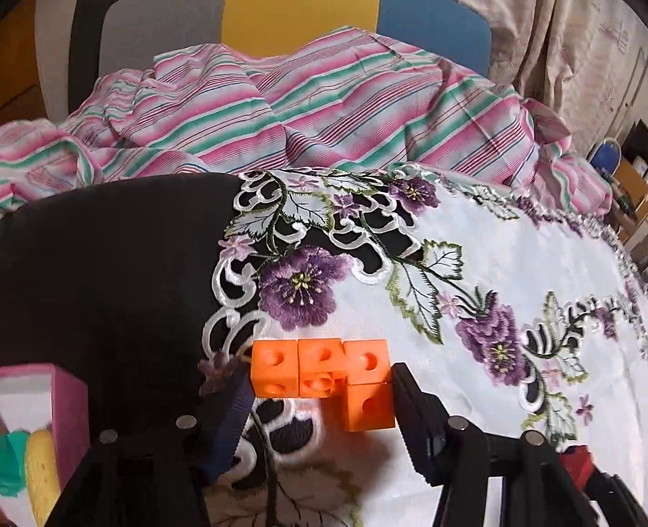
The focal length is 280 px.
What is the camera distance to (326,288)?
0.159 meters

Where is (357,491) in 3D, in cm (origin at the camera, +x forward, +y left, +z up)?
(9.1, -1.5, -9.9)

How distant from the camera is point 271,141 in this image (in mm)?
367

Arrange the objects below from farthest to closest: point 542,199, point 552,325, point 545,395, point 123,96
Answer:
point 123,96, point 542,199, point 552,325, point 545,395

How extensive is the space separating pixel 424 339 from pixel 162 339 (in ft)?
0.488

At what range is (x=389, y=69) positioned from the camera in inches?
15.58

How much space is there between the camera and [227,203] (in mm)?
208

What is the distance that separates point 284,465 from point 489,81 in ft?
2.820

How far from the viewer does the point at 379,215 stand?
0.686 ft

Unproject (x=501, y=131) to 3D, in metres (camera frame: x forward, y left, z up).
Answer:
(0.336, -0.276, 0.216)

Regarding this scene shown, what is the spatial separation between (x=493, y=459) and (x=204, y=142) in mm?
419

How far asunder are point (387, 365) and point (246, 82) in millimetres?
455

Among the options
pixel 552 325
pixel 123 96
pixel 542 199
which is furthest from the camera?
pixel 123 96

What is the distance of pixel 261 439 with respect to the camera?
0.103 metres

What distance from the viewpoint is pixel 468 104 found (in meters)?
0.353

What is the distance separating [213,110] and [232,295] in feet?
1.069

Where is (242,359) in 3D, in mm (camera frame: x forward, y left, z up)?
(127, 41, -47)

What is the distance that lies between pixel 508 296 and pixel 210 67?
54.7cm

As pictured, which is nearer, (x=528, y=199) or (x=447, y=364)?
(x=447, y=364)

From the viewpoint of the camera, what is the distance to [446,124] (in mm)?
370

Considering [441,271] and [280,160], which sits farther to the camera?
[280,160]

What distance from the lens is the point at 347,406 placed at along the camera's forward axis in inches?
4.01

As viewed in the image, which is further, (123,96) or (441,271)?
(123,96)
